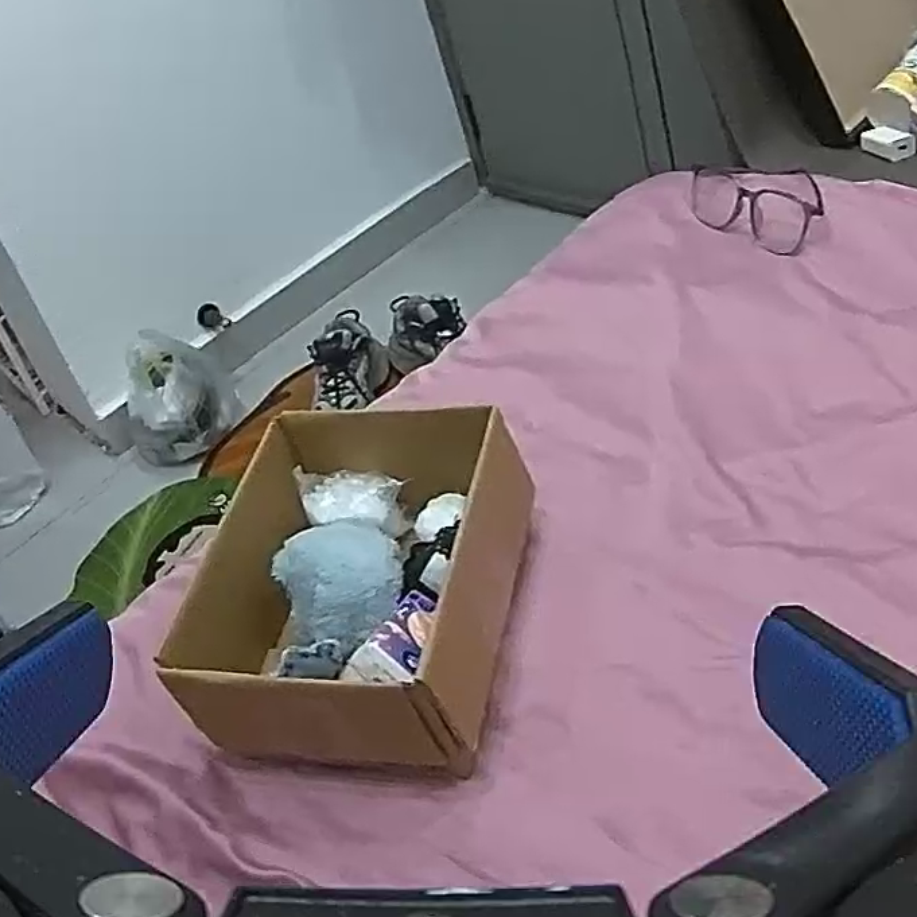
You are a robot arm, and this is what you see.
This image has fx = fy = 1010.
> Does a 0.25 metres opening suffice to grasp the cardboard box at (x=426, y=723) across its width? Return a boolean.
True
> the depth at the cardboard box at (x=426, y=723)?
About 46.9 centimetres.
